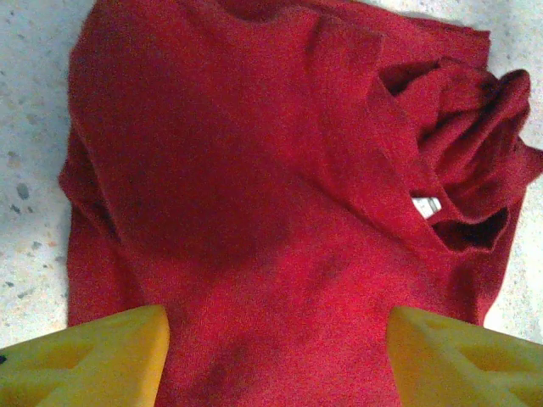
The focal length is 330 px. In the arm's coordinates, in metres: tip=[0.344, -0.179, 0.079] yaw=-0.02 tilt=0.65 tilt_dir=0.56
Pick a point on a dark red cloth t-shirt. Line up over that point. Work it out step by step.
Dark red cloth t-shirt: at (254, 170)
Where the gripper would land: (239, 295)
Offset right in the picture ~ 0.009 m
Offset up in the picture ~ 0.042 m
Picture right, in the arm's axes = (cos(yaw), sin(yaw)) = (cos(-0.02), sin(-0.02)) = (1.000, -0.020)
Picture up, in the arm's axes = (-sin(yaw), cos(yaw)) = (0.020, 1.000)
Move = offset right * picture right + offset up * picture up = 0.009 * (1.000, -0.020) + 0.042 * (0.020, 1.000) = (0.010, 0.042) m
Target = tip + move = (0.344, -0.179) + (0.010, 0.042) = (0.354, -0.137) m
Length of the move = sqrt(0.010**2 + 0.042**2) = 0.043 m
Lined up already (within 0.02 m)? 0.043 >= 0.02, so no
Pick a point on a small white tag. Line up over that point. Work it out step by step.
Small white tag: at (427, 204)
Where the gripper would land: (239, 295)
Offset right in the picture ~ 0.106 m
Offset up in the picture ~ 0.023 m
Picture right, in the arm's axes = (cos(yaw), sin(yaw)) = (cos(-0.02), sin(-0.02)) = (1.000, -0.020)
Picture up, in the arm's axes = (-sin(yaw), cos(yaw)) = (0.020, 1.000)
Move = offset right * picture right + offset up * picture up = 0.106 * (1.000, -0.020) + 0.023 * (0.020, 1.000) = (0.106, 0.021) m
Target = tip + move = (0.344, -0.179) + (0.106, 0.021) = (0.450, -0.158) m
Length of the move = sqrt(0.106**2 + 0.021**2) = 0.108 m
Lined up already (within 0.02 m)? 0.108 >= 0.02, so no
